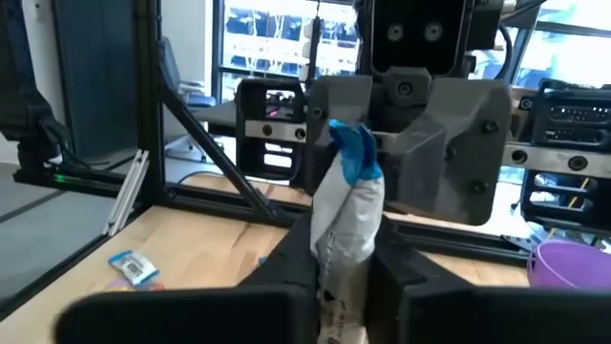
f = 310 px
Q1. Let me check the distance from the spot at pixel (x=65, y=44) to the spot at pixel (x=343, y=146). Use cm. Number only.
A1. 281.2

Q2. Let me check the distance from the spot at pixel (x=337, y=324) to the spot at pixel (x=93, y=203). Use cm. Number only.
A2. 68.8

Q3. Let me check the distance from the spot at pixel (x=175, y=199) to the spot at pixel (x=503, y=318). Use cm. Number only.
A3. 62.9

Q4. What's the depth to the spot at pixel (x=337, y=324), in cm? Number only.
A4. 8.1

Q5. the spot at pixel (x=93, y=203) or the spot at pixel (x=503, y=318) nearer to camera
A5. spot at pixel (x=503, y=318)

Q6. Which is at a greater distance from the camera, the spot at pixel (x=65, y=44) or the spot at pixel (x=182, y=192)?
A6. spot at pixel (x=65, y=44)

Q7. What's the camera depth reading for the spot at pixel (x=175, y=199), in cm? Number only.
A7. 59.5

